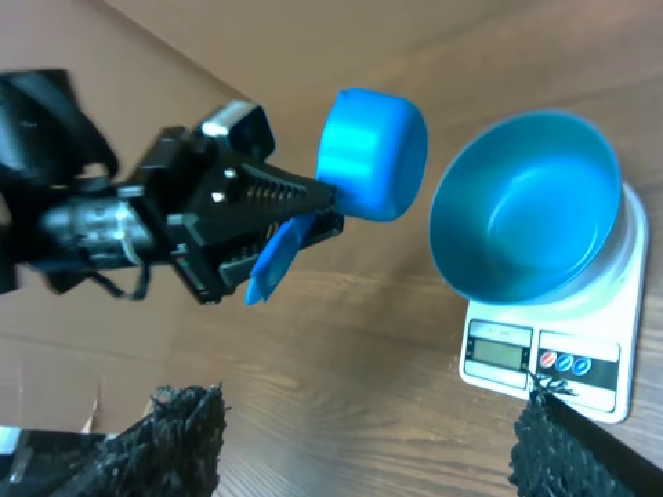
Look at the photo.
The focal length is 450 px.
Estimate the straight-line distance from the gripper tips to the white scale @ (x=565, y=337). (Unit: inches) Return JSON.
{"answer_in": 13.1}
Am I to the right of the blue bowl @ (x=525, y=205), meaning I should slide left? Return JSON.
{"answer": false}
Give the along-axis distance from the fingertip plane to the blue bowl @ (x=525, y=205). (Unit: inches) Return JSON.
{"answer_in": 13.1}
